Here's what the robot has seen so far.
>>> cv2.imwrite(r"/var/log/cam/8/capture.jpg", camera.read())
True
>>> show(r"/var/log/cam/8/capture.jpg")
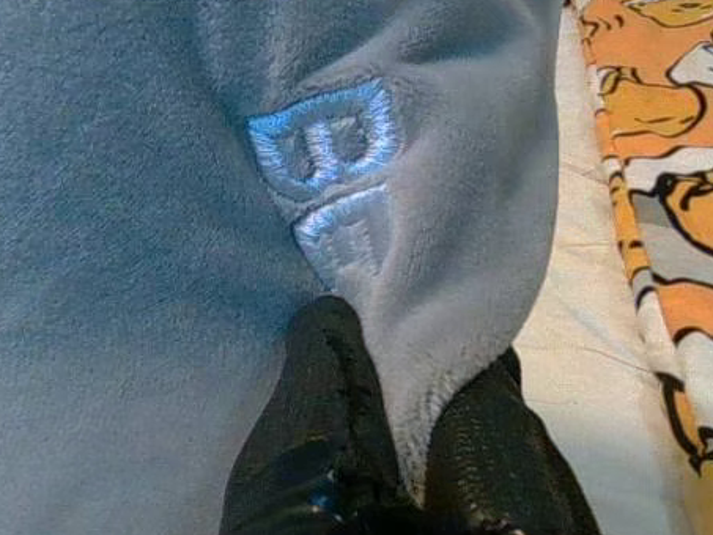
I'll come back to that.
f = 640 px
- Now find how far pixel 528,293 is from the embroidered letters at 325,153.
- Approximately 1.4 in.
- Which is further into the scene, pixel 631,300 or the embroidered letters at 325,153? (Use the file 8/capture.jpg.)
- Pixel 631,300.
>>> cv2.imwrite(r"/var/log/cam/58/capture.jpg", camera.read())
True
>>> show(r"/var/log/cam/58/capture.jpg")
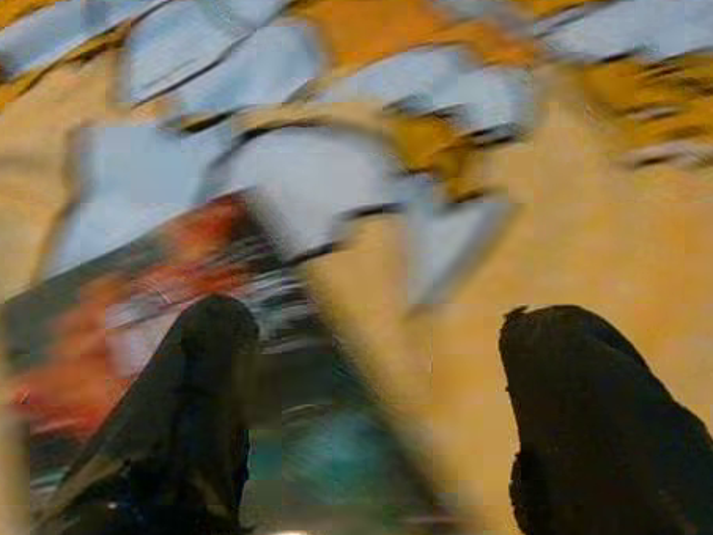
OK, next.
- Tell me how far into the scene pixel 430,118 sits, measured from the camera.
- Approximately 14.5 in.
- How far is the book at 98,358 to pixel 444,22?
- Approximately 13.3 in.
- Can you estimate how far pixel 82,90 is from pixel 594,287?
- Approximately 14.6 in.
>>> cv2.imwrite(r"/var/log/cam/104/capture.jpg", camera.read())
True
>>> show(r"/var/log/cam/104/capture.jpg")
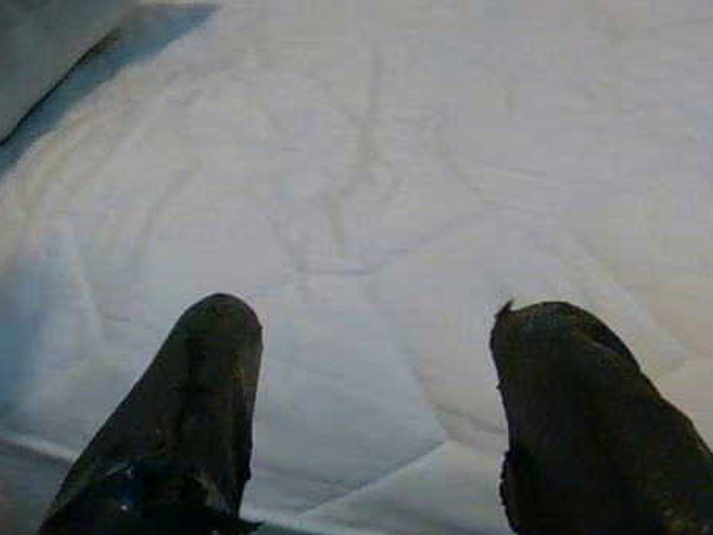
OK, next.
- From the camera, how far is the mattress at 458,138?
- Approximately 16.1 in.
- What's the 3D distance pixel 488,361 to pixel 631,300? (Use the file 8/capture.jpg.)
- Approximately 14.2 in.
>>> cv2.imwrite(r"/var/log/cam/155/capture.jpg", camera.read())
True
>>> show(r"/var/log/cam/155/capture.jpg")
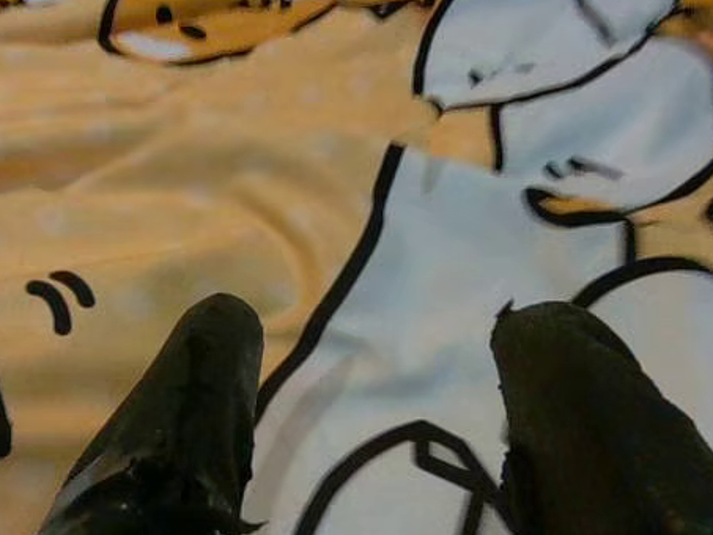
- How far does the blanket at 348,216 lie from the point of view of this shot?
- Approximately 8.9 in.
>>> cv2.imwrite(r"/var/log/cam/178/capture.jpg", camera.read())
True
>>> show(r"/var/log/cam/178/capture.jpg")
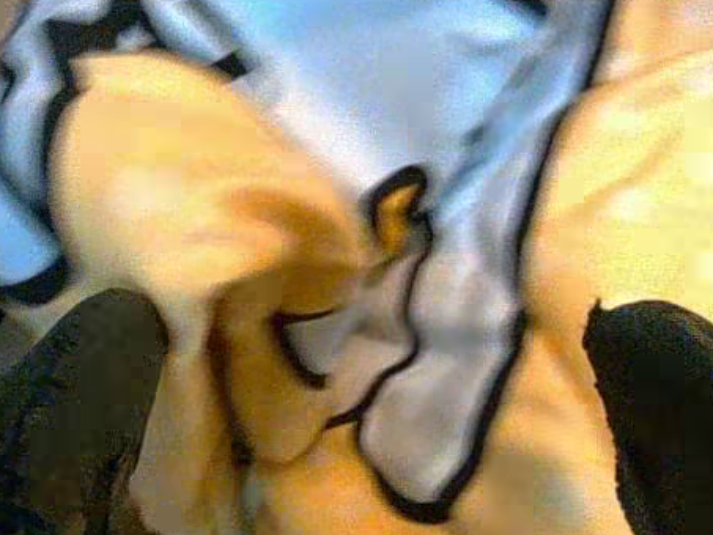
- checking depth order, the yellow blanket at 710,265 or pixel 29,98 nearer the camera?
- Pixel 29,98.
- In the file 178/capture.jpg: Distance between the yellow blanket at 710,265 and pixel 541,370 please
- Approximately 1.8 in.
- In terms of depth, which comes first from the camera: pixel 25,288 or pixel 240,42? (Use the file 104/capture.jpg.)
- Pixel 25,288.
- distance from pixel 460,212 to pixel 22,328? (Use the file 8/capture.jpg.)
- Approximately 2.6 in.
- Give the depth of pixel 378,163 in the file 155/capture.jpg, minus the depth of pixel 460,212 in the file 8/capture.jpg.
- 5.8 in.
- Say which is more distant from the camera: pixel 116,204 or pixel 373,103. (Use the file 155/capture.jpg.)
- Pixel 373,103.
